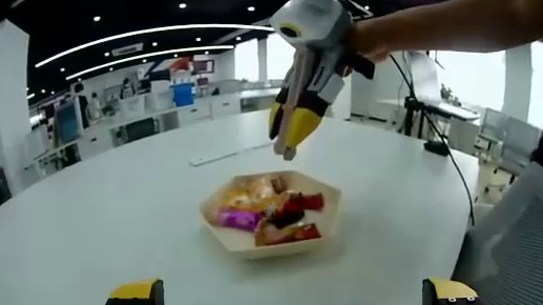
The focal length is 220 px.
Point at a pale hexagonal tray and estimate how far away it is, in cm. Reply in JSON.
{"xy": [239, 242], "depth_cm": 28.0}
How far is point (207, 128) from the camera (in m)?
0.927
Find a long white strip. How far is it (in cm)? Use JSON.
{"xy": [205, 47], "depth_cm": 521.6}
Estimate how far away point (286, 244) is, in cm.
25.0
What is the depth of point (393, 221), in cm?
32.0
